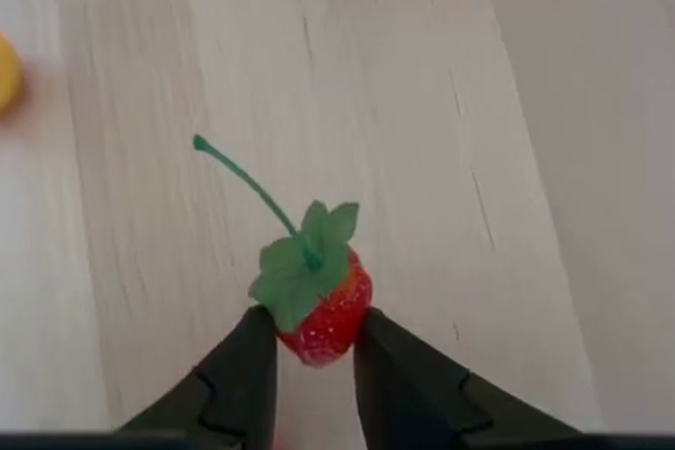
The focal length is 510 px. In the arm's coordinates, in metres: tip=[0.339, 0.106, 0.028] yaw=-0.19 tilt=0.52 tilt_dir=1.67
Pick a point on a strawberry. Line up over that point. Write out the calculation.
Strawberry: at (318, 304)
Where the gripper would land: (318, 331)
Error right in the image ≈ 0.001 m
Error up in the image ≈ 0.006 m
Image right, in the arm's axes = (cos(yaw), sin(yaw)) = (cos(-0.19), sin(-0.19)) = (0.982, -0.189)
Image up, in the arm's axes = (-sin(yaw), cos(yaw)) = (0.189, 0.982)
Move = error right · image right + error up · image up = 0.001 · (0.982, -0.189) + 0.006 · (0.189, 0.982) = (0.002, 0.006) m
New position = tip + move = (0.339, 0.106) + (0.002, 0.006) = (0.341, 0.112) m
Distance to move = √(0.002² + 0.006²) = 0.006 m
Lined up before the move (within 0.02 m)? 0.006 < 0.02, so yes
